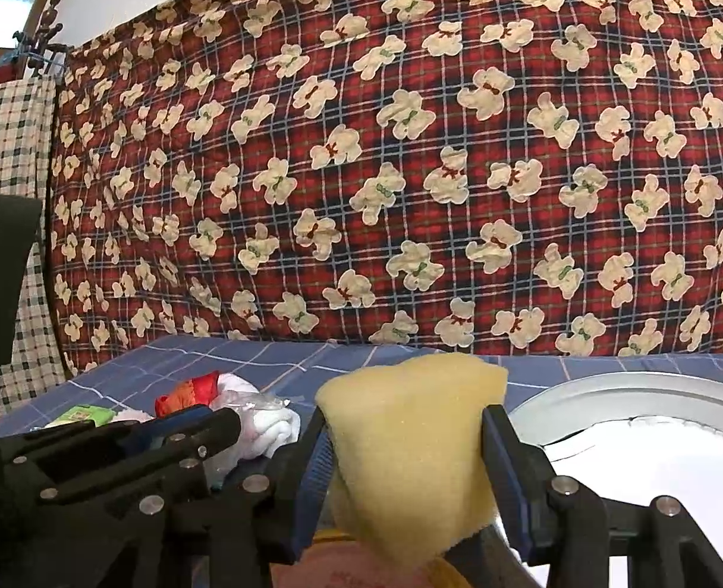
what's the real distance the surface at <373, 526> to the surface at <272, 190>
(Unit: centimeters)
around 49.4 cm
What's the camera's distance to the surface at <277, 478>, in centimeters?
around 7.9 cm
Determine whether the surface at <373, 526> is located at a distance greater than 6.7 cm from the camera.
yes
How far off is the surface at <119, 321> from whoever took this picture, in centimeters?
around 74.1 cm
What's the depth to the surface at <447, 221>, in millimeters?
around 467 mm
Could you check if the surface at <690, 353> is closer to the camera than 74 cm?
yes
